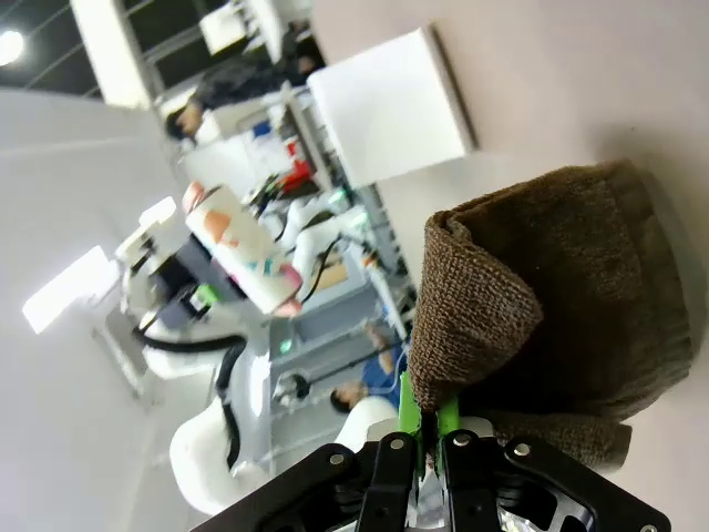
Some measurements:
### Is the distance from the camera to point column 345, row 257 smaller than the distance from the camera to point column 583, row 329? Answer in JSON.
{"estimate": false}

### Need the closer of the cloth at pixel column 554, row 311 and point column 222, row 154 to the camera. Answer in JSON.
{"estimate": "cloth at pixel column 554, row 311"}

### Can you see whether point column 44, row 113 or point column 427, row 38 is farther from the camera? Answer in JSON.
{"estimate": "point column 44, row 113"}

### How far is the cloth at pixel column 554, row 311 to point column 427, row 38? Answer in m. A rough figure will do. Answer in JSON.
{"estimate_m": 0.2}

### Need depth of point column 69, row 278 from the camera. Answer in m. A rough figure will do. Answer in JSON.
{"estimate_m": 2.2}

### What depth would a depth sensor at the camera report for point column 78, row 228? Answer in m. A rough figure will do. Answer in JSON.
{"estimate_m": 2.5}

